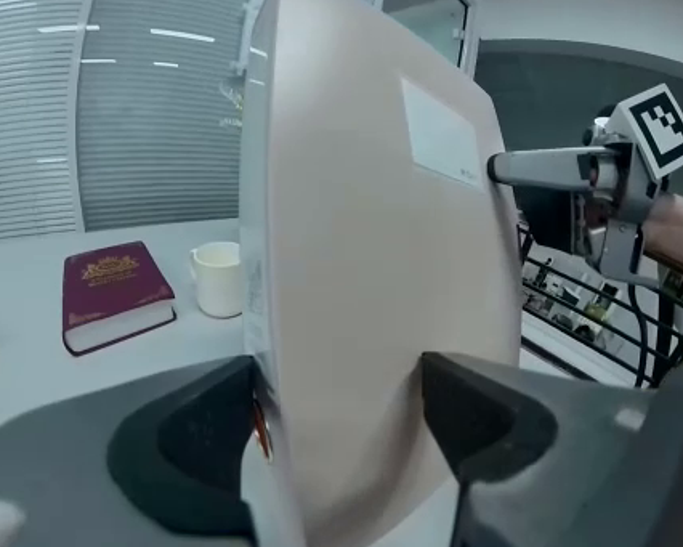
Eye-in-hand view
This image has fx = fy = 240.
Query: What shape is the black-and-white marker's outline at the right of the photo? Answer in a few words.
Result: Square
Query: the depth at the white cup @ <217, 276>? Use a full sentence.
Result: As far as I can tell, the white cup @ <217, 276> is 30.3 centimeters from the camera.
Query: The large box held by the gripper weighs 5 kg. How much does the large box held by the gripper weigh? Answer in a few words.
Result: 5 kg
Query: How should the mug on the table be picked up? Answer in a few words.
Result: Gently, by its handle or sides
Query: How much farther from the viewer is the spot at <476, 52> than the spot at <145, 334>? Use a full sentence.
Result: The depth offset of the spot at <476, 52> relative to the spot at <145, 334> is 95.5 centimeters.
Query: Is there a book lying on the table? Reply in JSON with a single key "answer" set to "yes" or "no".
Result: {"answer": "yes"}
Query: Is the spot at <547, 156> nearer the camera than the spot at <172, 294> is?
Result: Yes
